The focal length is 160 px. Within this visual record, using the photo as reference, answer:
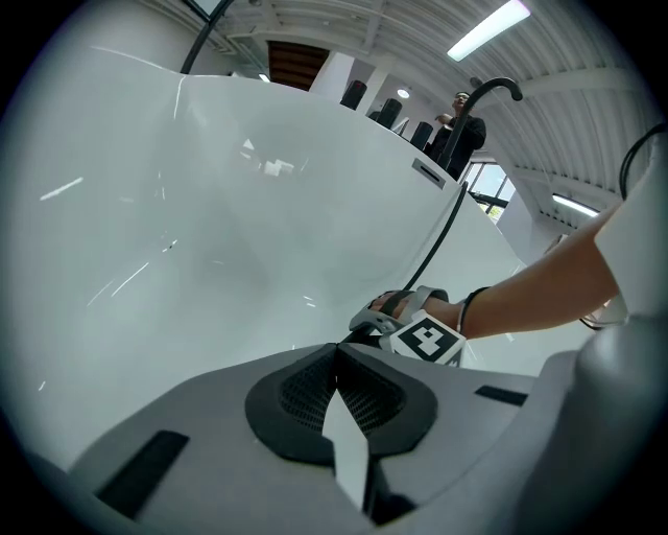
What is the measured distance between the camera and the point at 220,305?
344mm

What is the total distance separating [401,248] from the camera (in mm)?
386

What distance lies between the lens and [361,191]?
327 millimetres

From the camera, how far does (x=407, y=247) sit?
38.8 cm

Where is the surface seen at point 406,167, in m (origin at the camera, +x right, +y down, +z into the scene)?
(0.165, -0.232, 0.320)

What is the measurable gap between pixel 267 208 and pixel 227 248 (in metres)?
0.131

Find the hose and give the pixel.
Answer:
[445, 230]

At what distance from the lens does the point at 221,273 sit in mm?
325

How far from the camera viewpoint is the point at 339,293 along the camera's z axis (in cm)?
40.0

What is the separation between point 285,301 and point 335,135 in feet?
1.312

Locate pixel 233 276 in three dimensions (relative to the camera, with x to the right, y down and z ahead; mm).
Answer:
(-243, 25, 334)

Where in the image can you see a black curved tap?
[482,89]

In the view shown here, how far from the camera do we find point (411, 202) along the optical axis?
350mm

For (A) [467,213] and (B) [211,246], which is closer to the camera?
(B) [211,246]

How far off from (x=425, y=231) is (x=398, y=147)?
21.9cm

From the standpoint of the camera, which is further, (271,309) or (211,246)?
(271,309)

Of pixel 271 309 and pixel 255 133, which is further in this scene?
pixel 271 309

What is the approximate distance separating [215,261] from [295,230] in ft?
0.673

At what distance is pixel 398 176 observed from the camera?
0.324 meters
